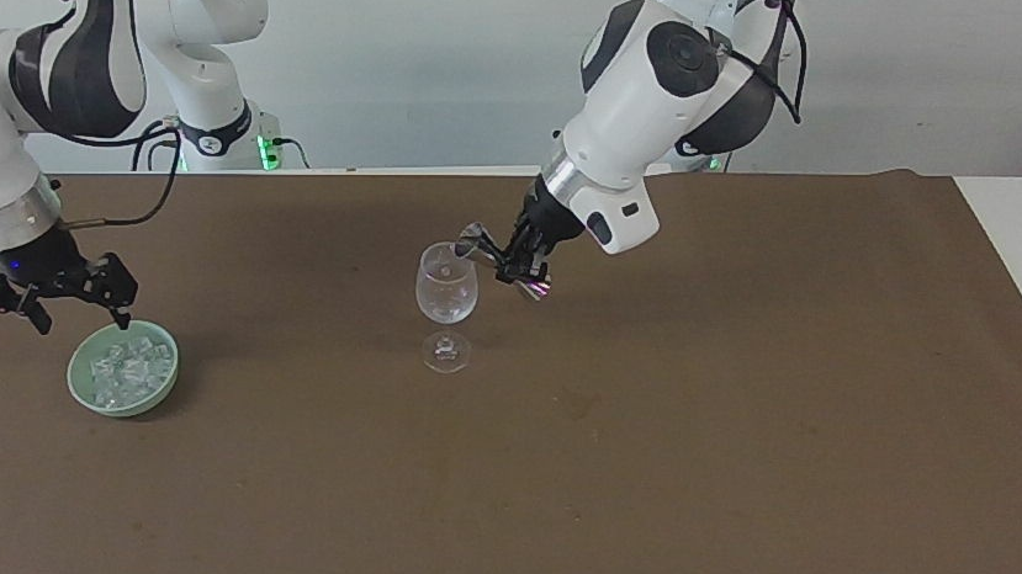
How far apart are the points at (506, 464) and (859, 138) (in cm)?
165.1
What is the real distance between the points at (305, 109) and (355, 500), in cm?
125.8
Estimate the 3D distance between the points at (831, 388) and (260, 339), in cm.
78.1
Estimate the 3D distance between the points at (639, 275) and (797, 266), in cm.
24.0
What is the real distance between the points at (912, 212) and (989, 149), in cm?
120.9
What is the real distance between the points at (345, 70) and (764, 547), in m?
1.403
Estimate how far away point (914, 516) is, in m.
0.920
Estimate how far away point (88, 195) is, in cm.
120.7
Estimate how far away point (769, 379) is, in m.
1.023
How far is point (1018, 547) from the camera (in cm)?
90.2
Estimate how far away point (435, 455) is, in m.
0.956
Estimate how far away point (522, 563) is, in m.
0.878
